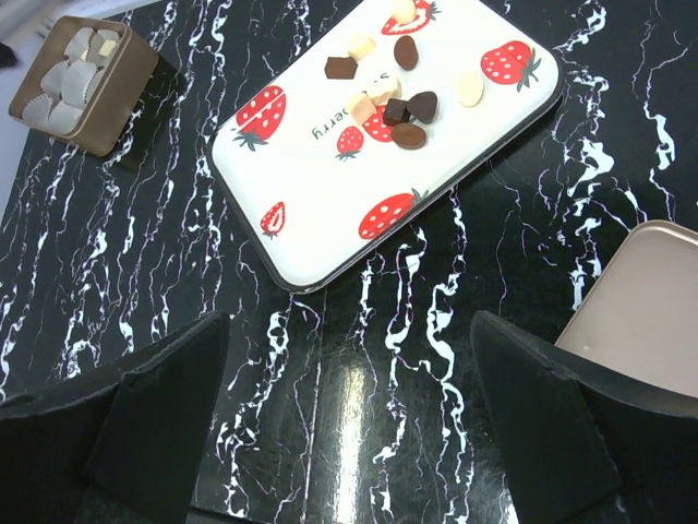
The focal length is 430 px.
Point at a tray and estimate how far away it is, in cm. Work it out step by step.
Position in the image: (327, 186)
Edges: (243, 224), (502, 19)
Size in pixels = √((502 - 243)² + (224 - 19)²) = 330 px
Real size ≈ 35.4 cm
Depth = focal length × real size / size in pixels = 430 × 35.4 / 330 = 46.1 cm
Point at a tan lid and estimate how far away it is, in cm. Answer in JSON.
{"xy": [644, 306], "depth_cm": 33.5}
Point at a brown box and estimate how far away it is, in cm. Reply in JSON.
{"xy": [74, 82], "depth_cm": 65.2}
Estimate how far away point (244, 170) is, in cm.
51.8
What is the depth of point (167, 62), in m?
0.634
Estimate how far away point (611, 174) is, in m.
0.372
